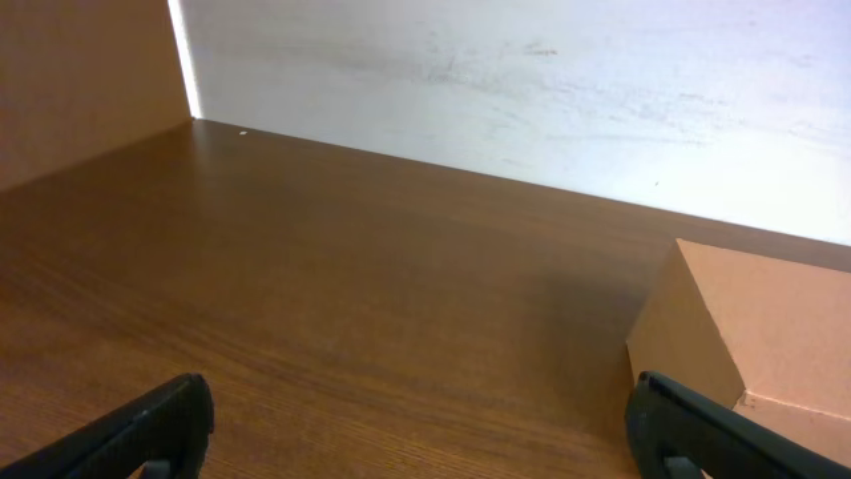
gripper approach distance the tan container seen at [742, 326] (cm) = 11.1
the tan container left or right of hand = right
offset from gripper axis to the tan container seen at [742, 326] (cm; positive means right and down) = 16.6, 6.7
